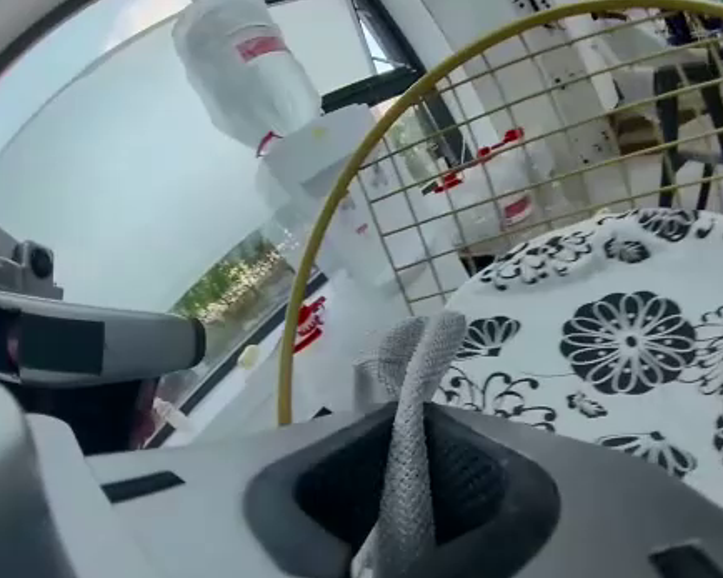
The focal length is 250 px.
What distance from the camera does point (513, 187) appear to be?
3.127ft

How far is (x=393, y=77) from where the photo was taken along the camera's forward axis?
3.967 feet

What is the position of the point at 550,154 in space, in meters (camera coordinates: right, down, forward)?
(0.940, -0.704, 0.960)

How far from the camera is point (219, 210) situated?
1080 mm

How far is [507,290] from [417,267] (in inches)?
18.36

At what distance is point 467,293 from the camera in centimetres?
22.3

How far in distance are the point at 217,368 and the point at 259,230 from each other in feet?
2.222

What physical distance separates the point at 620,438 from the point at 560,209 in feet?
4.580

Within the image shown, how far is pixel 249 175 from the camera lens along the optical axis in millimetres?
1104

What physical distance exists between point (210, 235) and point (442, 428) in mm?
1264

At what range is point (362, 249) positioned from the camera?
0.624m

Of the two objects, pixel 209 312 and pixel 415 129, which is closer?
pixel 209 312

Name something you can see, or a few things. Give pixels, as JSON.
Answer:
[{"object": "cloth", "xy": [418, 348]}]

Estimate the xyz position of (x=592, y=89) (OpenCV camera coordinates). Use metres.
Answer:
(1.399, -1.303, 0.913)

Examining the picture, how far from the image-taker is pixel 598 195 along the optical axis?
912mm

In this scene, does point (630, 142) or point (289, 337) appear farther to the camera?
point (630, 142)

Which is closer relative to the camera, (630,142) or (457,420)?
(457,420)

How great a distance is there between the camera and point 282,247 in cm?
127.8
